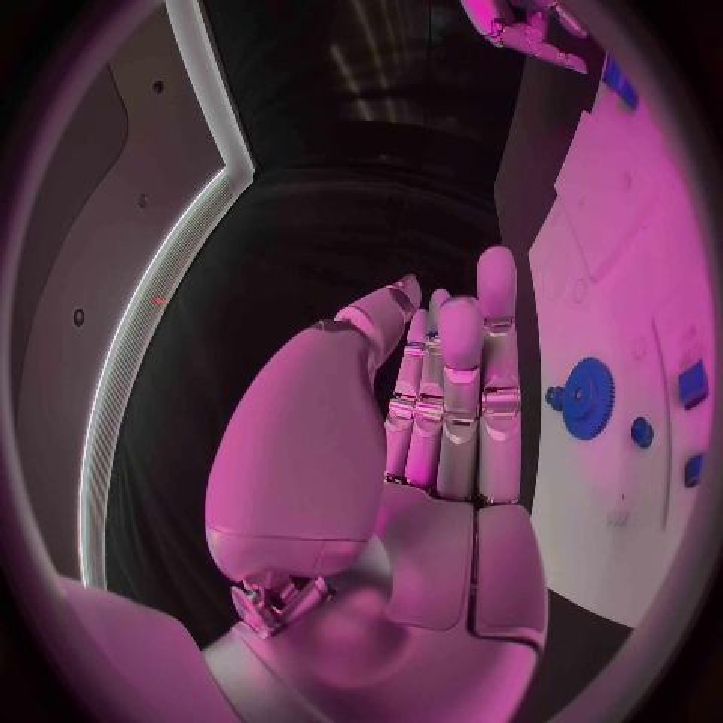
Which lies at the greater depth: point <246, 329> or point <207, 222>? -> Point <207, 222>.
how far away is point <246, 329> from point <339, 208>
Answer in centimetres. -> 56.2 centimetres.
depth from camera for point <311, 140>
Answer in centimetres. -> 85.7 centimetres.
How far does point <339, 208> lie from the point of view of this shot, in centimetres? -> 79.6 centimetres.
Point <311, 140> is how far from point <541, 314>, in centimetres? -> 125.1 centimetres.
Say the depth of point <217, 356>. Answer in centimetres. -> 67.4 centimetres.
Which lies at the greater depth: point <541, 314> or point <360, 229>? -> Point <360, 229>.
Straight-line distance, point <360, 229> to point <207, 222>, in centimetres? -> 96.3 centimetres.
